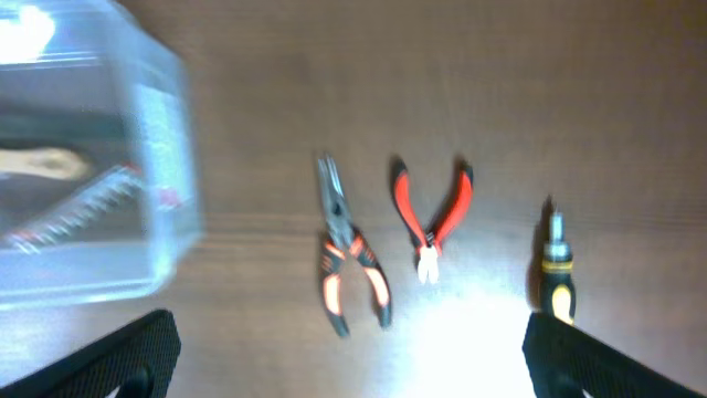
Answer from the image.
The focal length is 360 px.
Q: How far back from the lens is the pliers at (x=345, y=241), in centimeters? Digits only.
A: 33.0
